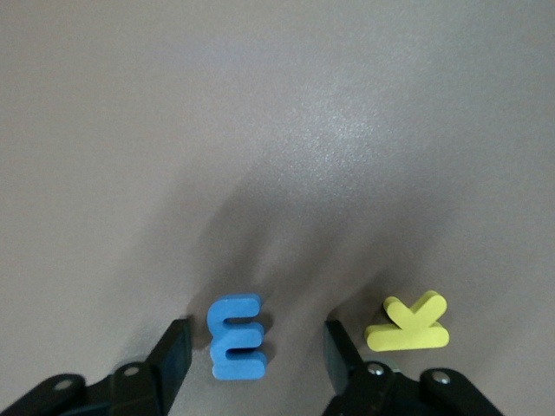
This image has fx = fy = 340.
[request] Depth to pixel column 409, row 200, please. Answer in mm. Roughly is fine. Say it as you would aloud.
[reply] One hundred forty-two millimetres
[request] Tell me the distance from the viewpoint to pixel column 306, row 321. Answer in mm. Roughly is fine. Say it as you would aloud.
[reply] One hundred forty-eight millimetres
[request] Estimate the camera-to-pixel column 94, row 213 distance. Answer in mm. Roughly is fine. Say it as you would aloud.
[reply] One hundred fifty-four millimetres
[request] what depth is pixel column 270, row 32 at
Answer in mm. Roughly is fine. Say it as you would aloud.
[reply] One hundred forty-four millimetres
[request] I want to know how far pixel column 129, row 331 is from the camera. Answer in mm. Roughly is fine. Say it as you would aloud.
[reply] One hundred fifty-six millimetres
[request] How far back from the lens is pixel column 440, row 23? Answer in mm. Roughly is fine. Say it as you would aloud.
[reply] One hundred thirty-eight millimetres
